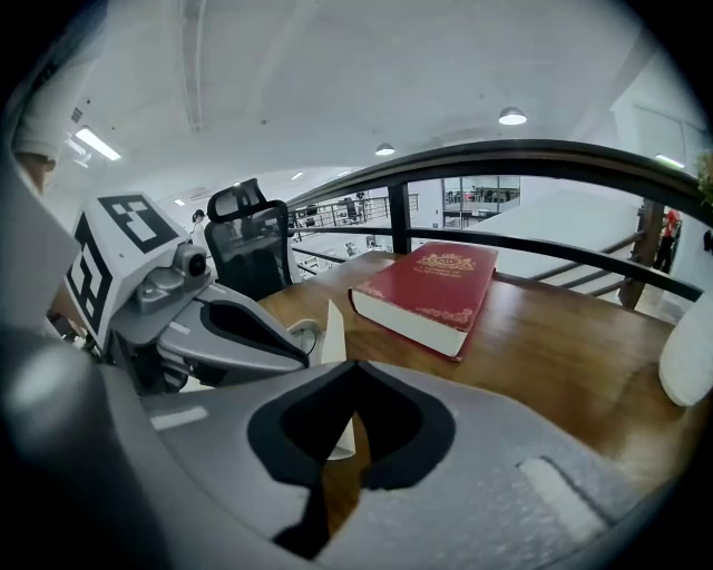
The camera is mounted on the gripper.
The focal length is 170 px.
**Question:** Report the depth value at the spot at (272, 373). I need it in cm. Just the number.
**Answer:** 9.3

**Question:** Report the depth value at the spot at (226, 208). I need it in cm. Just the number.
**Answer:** 69.8

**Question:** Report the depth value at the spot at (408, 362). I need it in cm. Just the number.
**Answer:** 17.0

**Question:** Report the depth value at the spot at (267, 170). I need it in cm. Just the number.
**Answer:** 357.6

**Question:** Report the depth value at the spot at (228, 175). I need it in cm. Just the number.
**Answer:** 315.6

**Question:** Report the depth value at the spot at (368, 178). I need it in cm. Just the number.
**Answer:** 53.5

